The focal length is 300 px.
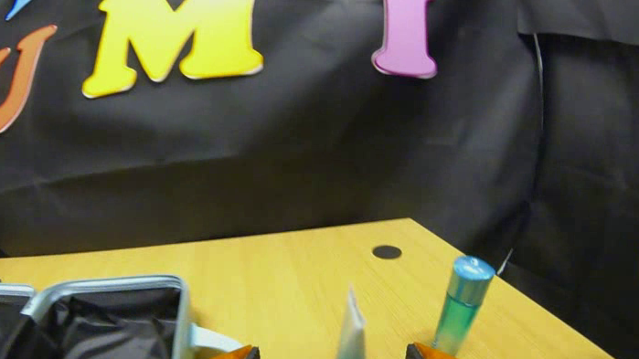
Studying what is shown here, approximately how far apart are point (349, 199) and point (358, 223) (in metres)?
0.07

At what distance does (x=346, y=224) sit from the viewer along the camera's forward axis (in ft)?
2.01

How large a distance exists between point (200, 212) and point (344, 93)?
37.4cm

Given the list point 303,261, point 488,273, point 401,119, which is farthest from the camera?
point 401,119

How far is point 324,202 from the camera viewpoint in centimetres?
58.5

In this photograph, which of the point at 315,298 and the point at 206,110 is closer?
the point at 315,298

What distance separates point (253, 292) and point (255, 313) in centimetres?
5.0

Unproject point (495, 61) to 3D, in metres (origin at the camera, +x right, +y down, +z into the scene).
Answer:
(0.429, -0.366, 0.583)

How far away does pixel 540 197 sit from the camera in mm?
587

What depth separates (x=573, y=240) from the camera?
1.646 feet

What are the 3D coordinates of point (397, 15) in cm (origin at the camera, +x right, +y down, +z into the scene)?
(15.2, -41.1, 51.4)

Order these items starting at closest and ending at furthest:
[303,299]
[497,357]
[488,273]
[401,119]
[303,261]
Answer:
1. [488,273]
2. [497,357]
3. [303,299]
4. [303,261]
5. [401,119]

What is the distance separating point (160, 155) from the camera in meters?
0.47

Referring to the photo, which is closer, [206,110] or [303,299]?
[303,299]

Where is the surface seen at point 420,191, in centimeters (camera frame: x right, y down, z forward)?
(23.1, 2.6, 63.5)

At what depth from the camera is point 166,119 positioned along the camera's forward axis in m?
0.46

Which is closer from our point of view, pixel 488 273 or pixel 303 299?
pixel 488 273

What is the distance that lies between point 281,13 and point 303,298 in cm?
56.4

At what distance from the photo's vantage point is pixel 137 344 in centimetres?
22.5

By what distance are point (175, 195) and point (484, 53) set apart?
779 mm

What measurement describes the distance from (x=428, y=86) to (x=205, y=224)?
22.19 inches

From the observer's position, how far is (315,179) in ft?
1.86

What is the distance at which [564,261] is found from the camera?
0.52 metres
